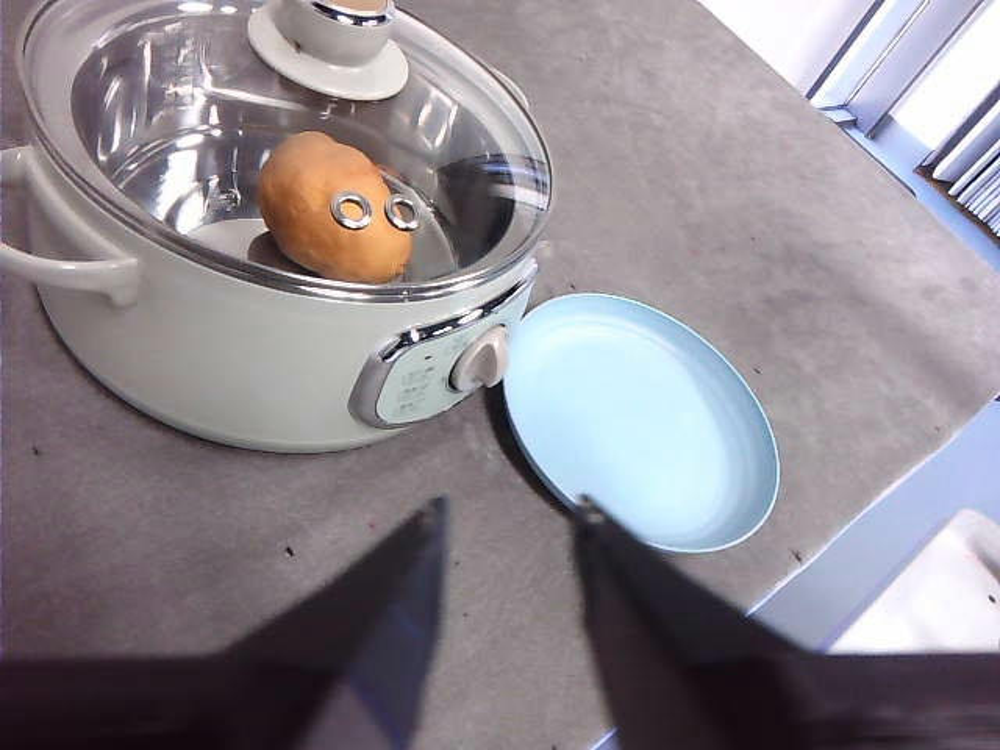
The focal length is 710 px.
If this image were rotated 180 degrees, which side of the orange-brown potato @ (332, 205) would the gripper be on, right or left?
left
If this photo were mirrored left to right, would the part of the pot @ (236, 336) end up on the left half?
no
